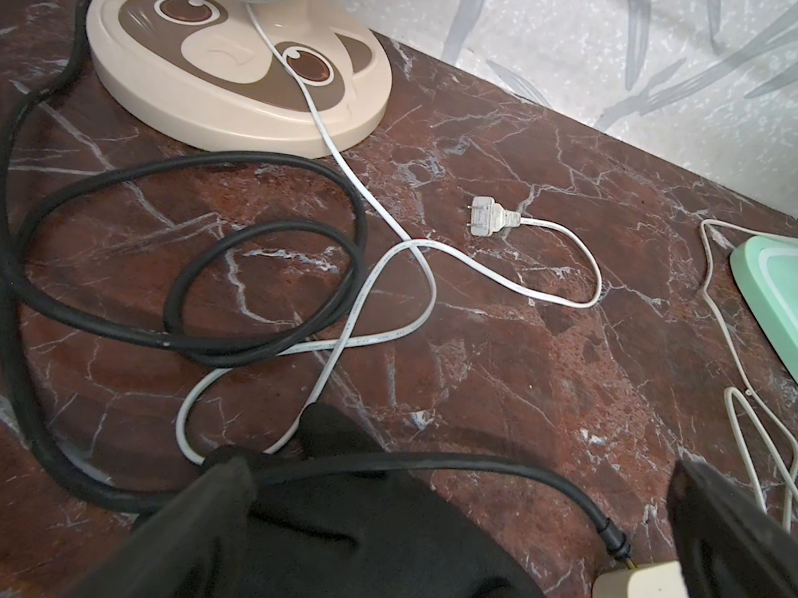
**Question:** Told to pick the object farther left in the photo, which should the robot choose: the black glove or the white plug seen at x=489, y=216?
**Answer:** the black glove

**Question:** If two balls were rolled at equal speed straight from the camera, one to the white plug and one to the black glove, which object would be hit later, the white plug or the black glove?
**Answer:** the white plug

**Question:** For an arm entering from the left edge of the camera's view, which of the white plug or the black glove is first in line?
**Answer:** the black glove

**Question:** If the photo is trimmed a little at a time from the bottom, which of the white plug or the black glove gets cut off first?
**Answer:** the black glove

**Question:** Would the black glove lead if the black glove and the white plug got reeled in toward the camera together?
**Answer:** yes

